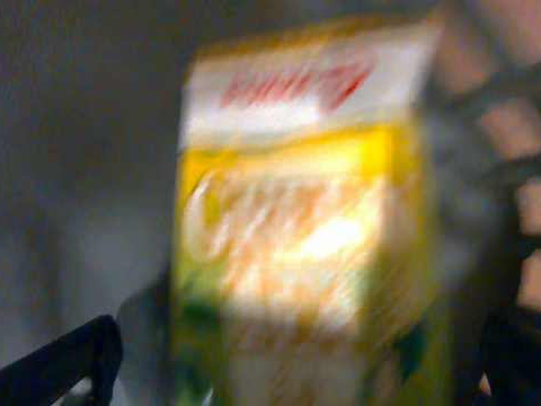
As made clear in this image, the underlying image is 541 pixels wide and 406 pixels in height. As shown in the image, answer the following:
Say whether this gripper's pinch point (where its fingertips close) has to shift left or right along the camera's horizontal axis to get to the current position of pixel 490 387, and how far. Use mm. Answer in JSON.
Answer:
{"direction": "right", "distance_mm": 46}

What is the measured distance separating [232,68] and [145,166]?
0.121ft

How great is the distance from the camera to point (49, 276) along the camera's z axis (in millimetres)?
99

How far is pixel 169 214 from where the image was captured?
10.6cm

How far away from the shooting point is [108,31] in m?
0.100

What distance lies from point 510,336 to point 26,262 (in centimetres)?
11.9

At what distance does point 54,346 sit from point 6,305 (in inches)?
1.20

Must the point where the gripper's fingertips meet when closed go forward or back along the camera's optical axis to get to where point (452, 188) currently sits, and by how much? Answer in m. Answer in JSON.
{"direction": "forward", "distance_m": 0.028}

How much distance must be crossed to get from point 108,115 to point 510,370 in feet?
0.381

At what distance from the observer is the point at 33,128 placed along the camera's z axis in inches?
3.85

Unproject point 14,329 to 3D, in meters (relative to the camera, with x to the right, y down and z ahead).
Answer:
(-0.064, 0.032, 0.097)

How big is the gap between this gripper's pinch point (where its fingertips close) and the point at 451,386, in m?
0.062

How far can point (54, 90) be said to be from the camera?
98mm

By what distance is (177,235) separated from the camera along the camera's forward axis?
0.107 meters

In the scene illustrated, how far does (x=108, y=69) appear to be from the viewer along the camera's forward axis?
3.94 inches

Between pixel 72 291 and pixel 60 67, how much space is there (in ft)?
0.191

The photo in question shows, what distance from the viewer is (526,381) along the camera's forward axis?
71 mm

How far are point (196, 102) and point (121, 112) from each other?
20 mm

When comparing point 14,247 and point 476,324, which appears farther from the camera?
point 476,324

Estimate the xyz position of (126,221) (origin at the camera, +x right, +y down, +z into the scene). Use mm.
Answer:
(-39, 5, 103)

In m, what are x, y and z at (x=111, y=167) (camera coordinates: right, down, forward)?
(-0.042, -0.009, 0.101)

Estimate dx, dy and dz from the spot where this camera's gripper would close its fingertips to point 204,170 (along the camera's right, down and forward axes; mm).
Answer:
(-25, -43, 8)

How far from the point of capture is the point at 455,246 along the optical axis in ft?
0.400
